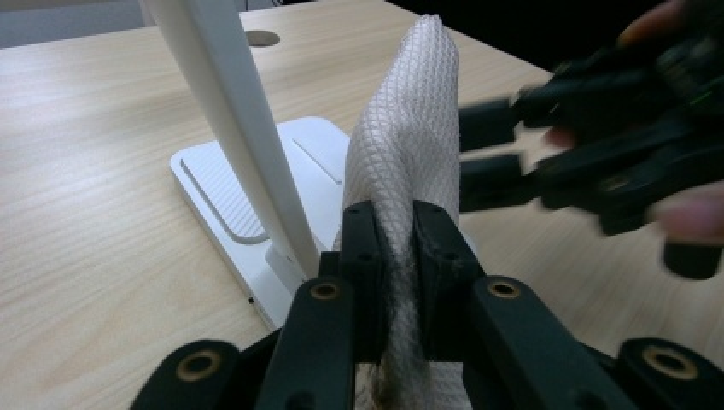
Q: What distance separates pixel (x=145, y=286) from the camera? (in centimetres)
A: 19
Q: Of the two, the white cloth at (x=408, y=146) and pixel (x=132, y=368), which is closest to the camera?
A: white cloth at (x=408, y=146)
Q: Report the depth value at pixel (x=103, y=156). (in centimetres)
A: 26
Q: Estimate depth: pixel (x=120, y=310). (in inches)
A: 7
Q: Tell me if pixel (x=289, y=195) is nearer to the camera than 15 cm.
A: yes
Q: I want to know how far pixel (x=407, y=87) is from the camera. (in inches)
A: 4
